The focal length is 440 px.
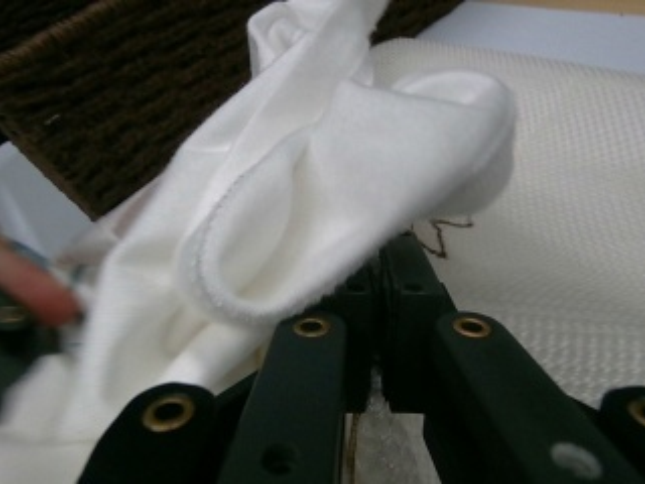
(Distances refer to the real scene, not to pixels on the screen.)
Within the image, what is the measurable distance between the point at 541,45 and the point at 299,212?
11.10 inches

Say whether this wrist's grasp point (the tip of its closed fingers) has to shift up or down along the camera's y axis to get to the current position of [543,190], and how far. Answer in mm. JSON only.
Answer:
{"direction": "up", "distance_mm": 32}

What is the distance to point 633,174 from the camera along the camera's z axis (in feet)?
0.68

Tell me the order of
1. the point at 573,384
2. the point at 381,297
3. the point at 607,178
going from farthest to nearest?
the point at 607,178
the point at 573,384
the point at 381,297

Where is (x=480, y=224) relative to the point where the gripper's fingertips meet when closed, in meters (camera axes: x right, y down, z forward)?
(0.067, -0.015, 0.101)

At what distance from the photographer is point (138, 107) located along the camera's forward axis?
22.5 centimetres

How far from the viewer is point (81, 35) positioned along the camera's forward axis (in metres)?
0.19

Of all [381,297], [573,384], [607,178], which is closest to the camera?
[381,297]

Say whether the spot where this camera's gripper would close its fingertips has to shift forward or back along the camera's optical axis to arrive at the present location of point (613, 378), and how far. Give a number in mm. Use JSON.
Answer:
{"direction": "forward", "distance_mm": 37}

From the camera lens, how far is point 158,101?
0.23 metres

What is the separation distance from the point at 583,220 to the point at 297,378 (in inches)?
7.38

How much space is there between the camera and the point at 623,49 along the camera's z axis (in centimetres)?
27.4

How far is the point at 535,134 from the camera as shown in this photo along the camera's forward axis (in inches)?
9.41

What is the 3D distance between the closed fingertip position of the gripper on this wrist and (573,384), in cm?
9.7

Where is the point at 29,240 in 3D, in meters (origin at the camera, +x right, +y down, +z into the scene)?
(-0.204, -0.001, 0.305)

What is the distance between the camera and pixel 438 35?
0.35 m

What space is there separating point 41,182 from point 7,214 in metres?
0.04

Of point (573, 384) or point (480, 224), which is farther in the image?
point (480, 224)

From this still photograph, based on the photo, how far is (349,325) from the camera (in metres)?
0.08

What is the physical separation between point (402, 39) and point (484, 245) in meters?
0.19

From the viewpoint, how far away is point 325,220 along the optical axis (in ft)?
0.34

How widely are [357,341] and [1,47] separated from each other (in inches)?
17.32

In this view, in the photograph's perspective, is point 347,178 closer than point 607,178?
Yes

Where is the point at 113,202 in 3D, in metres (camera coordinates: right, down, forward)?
(-0.112, -0.021, 0.236)

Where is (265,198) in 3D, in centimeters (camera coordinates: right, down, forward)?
(-1.4, -1.0, 10.6)

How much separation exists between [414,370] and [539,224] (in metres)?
0.15

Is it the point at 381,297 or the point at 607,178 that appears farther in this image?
the point at 607,178
